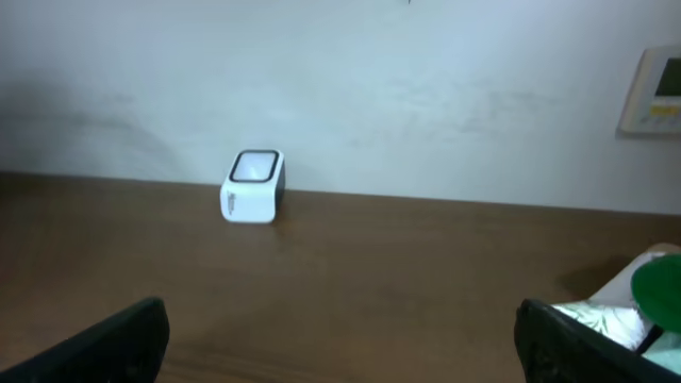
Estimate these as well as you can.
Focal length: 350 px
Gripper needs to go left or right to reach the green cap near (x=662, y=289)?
Right

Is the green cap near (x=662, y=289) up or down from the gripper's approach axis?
Down

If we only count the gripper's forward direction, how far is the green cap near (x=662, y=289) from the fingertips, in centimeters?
18.0 cm

